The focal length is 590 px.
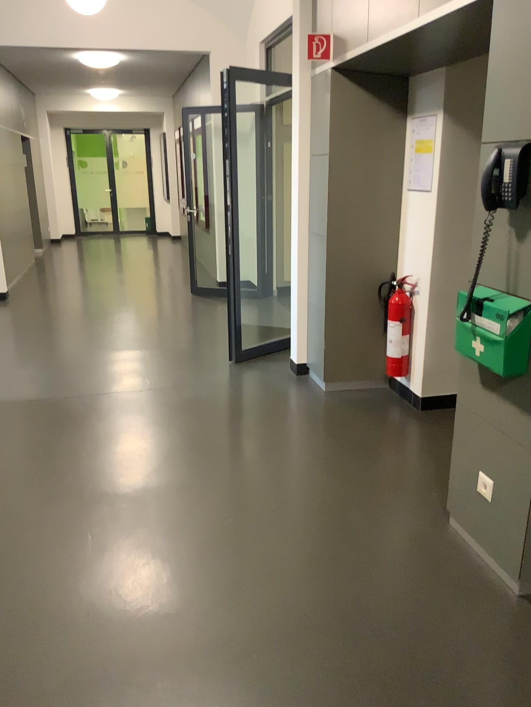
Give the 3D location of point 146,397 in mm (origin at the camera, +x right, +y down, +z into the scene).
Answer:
(-802, 354, 4008)

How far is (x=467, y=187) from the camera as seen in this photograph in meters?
3.35

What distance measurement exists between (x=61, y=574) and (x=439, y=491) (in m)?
1.74

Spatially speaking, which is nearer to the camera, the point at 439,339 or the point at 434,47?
the point at 434,47

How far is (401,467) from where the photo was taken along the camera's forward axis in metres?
3.09

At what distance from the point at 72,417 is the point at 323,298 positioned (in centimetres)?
182

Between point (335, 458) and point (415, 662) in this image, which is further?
point (335, 458)

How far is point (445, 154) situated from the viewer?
3363 mm

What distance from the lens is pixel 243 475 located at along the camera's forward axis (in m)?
3.02

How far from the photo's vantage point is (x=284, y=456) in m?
3.22

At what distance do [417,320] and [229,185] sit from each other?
1.78m

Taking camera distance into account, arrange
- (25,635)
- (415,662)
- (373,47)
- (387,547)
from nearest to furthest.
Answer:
1. (415,662)
2. (25,635)
3. (387,547)
4. (373,47)

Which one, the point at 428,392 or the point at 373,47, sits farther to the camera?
the point at 428,392

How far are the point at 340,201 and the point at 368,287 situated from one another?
600 millimetres

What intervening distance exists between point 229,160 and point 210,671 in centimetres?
349

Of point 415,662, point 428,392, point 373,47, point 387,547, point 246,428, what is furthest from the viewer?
point 428,392

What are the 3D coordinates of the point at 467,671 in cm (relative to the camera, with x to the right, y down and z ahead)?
(64, 102, 184)

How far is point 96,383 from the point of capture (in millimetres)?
4270

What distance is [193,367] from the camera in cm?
463

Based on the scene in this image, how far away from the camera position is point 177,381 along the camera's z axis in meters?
4.32

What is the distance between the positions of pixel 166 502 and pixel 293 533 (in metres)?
0.63

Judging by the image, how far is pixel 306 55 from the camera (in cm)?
359

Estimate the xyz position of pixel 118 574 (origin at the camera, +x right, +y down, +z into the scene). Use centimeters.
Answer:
(-56, 89, 228)
